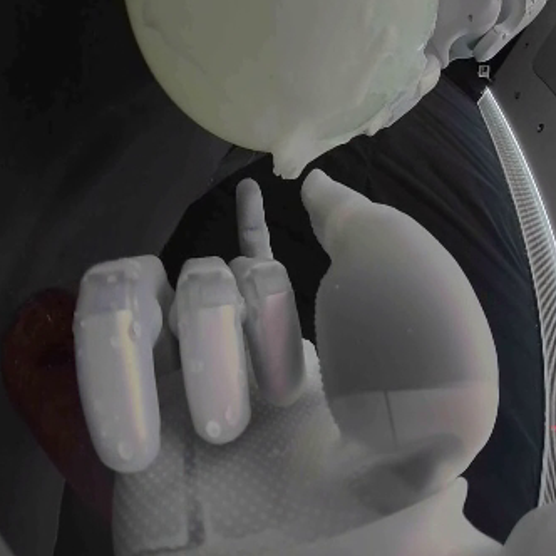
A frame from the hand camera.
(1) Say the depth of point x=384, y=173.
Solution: 80.9 cm.
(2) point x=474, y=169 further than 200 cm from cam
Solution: Nope.
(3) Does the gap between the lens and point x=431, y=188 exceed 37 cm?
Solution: Yep.
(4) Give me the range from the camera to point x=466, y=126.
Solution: 116.6 cm.
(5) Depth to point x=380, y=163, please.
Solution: 82.2 cm.
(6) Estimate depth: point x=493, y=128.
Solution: 126.4 cm.
